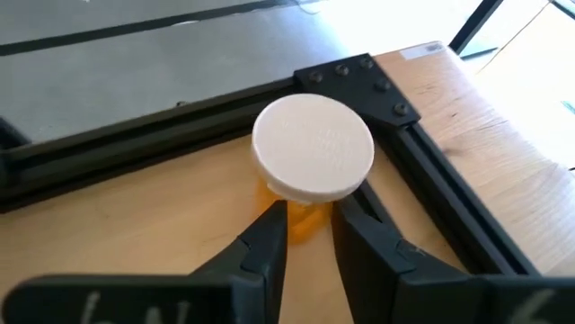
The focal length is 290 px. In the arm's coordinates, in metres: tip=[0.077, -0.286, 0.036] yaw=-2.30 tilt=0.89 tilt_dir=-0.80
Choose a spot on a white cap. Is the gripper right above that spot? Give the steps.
White cap: at (313, 147)
Where the gripper would land: (313, 209)
Error right in the picture ≈ -0.003 m
Error up in the picture ≈ 0.016 m
Picture right, in the arm's axes = (cos(yaw), sin(yaw)) = (cos(-2.30), sin(-2.30)) = (-0.666, -0.746)
Picture up, in the arm's axes = (-sin(yaw), cos(yaw)) = (0.746, -0.666)
Move = error right × picture right + error up × picture up = -0.003 × (-0.666, -0.746) + 0.016 × (0.746, -0.666) = (0.014, -0.008) m
New position = tip + move = (0.077, -0.286) + (0.014, -0.008) = (0.091, -0.294) m
Length of the move = √(0.014² + (-0.008)²) = 0.016 m
Lined up (within 0.02 m)? 0.016 < 0.02, so yes
